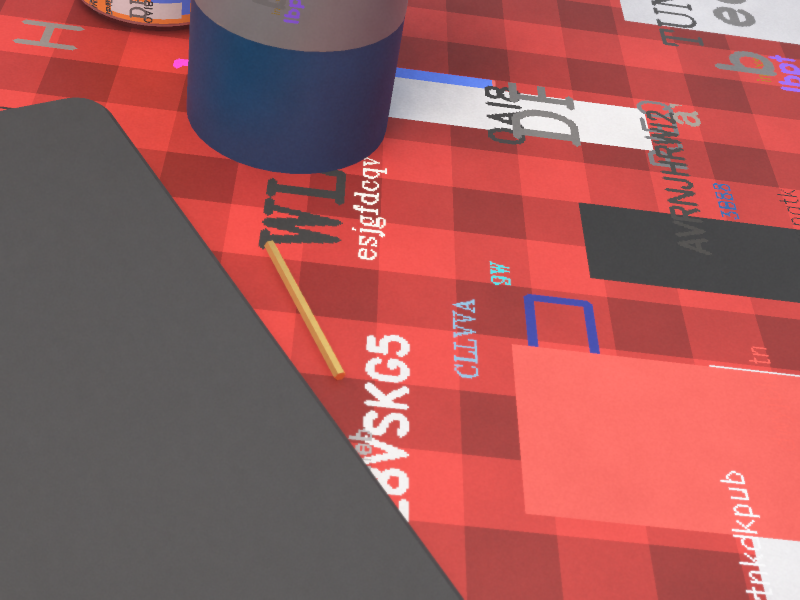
**Next: the spot at (266, 11) or the spot at (126, 589), which is closer to the camera? Answer in a sentence.**
The spot at (126, 589) is closer.

**Which object has the greater depth, the spot at (68, 279) or the spot at (51, 55)? Answer in a sentence.**
The spot at (51, 55) lies farther out.

**Please compare the spot at (689, 367) and the spot at (10, 446) and say which is nearer to the camera. Answer in a sentence.**
It's the spot at (10, 446).

**What's the distance from my viewpoint to the spot at (775, 523)? Tell me briefly.**
Maybe 289 mm.

